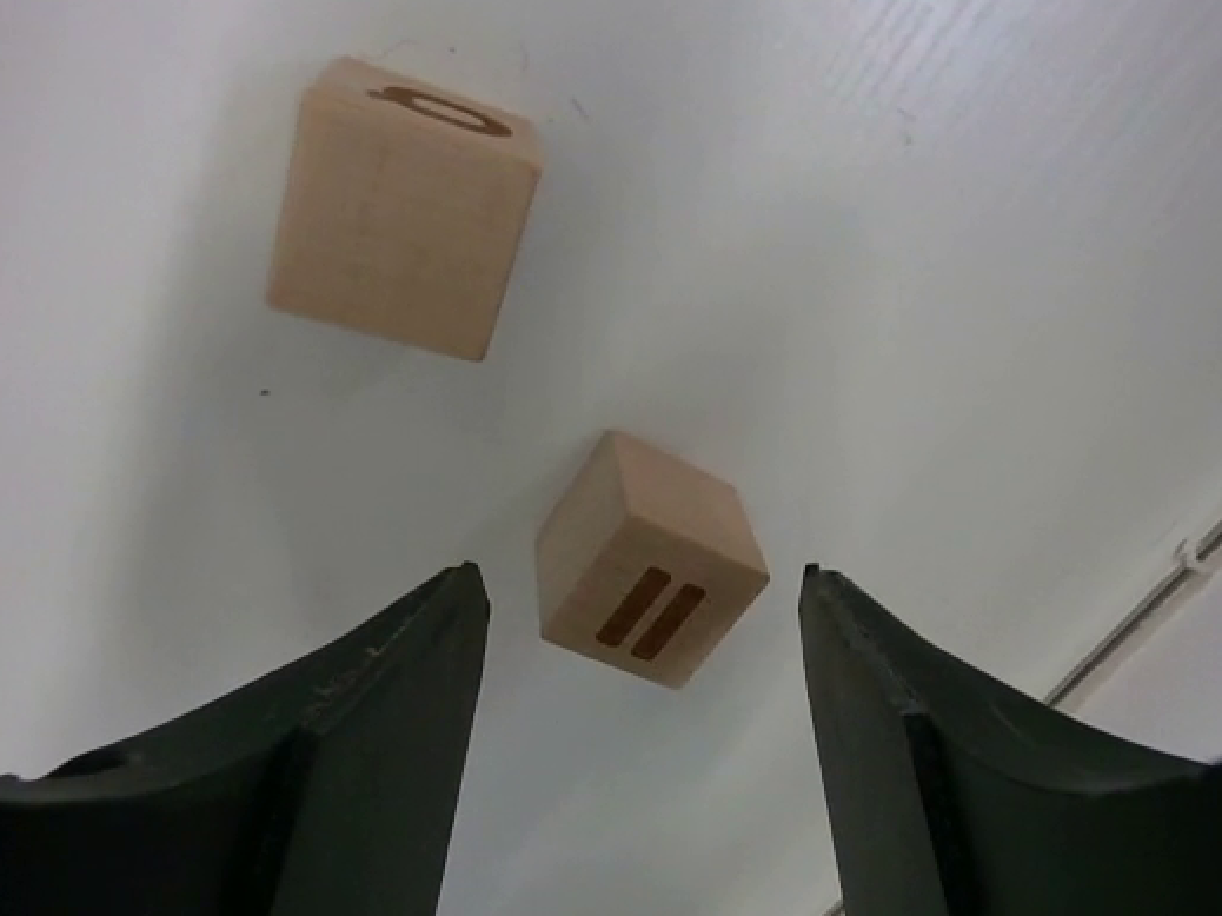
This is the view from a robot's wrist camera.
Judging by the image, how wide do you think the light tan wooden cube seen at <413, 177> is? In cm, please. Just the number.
2.9
